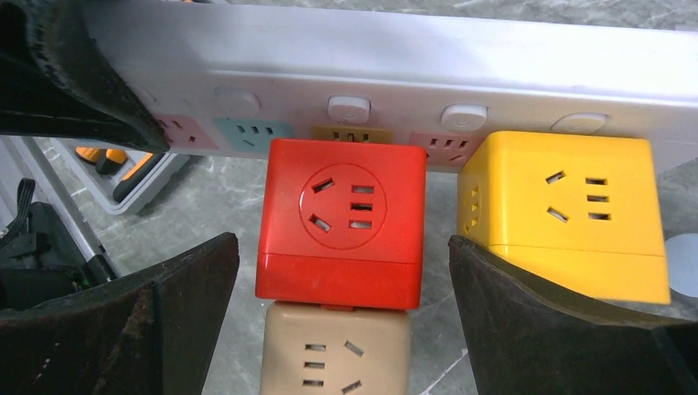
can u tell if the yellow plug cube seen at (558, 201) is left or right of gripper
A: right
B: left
A
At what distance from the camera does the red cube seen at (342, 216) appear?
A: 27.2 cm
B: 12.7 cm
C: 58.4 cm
B
